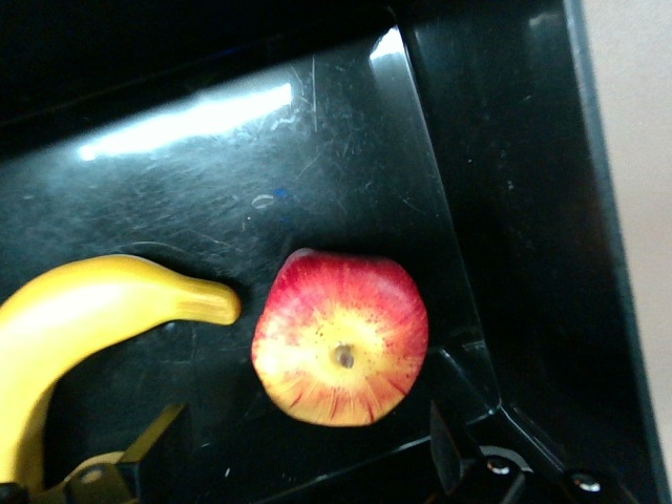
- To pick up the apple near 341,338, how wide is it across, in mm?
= 61
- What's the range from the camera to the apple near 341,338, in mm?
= 142
